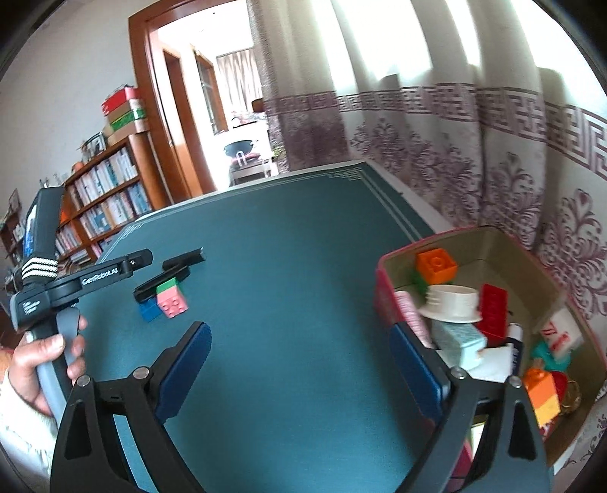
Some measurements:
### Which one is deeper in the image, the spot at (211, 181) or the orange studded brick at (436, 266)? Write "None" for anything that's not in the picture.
the spot at (211, 181)

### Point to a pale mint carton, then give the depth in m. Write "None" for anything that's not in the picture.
(459, 338), 0.135 m

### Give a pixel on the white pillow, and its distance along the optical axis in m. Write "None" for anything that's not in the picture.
None

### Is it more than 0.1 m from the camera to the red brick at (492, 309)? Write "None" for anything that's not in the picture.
yes

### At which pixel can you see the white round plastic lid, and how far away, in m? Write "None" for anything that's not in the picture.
(452, 302), 0.161 m

